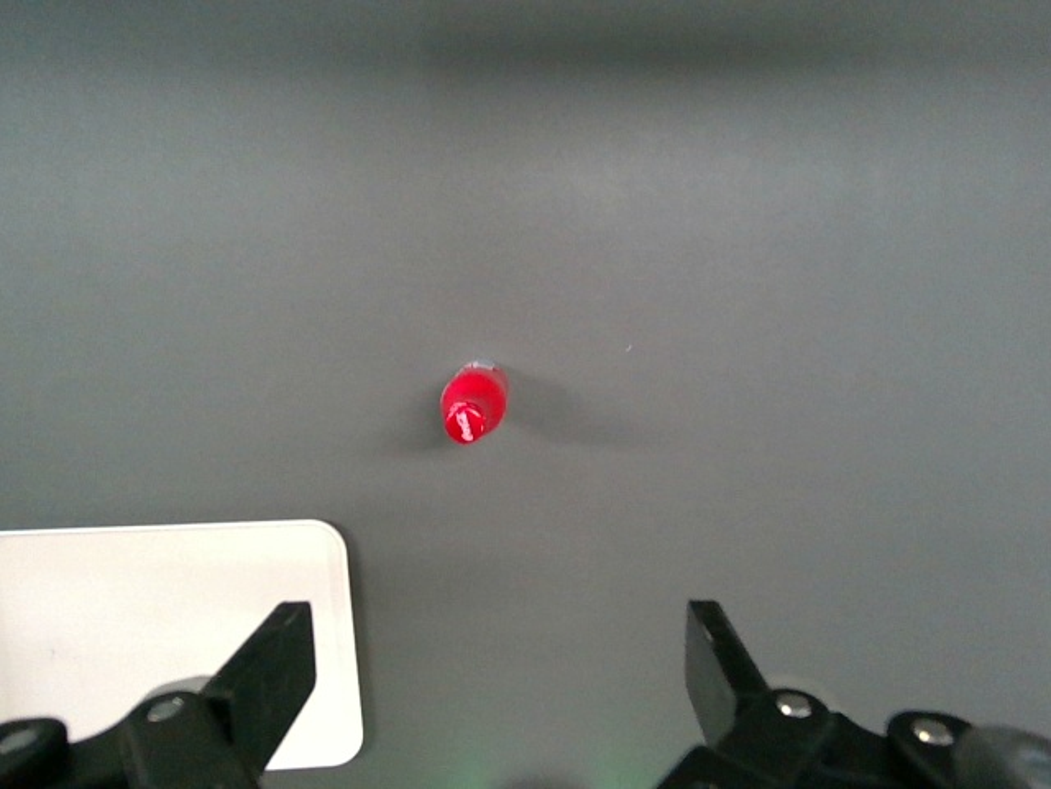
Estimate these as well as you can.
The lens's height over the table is 61 centimeters.
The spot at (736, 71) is 0 centimeters above the table.
